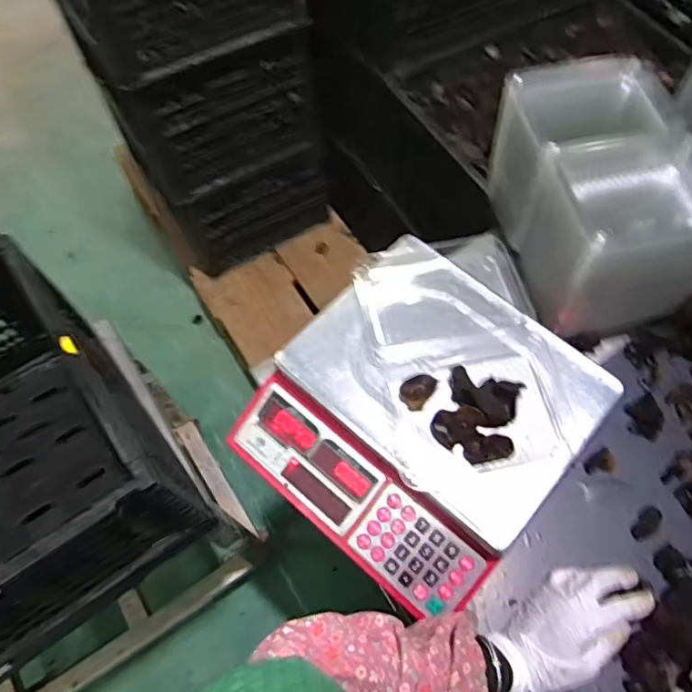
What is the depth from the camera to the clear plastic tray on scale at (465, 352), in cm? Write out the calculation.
Edge pixels: (418, 240), (418, 486)
Physical size parallel to the image plane ≈ 25.7 cm
Size in the image = 486 − 240 = 246 px
Focal length ≈ 580 px
Distance = focal length × physical size / size in the image = 580 × 25.7 / 246 = 60.6 cm
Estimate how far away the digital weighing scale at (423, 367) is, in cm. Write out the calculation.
Edge pixels: (510, 255), (284, 498)
Physical size parallel to the image plane ≈ 35.0 cm
Size in the image = √((510 − 284)² + (498 − 255)²) = 332 px
Distance = focal length × physical size / size in the image = 580 × 35.0 / 332 = 61.1 cm
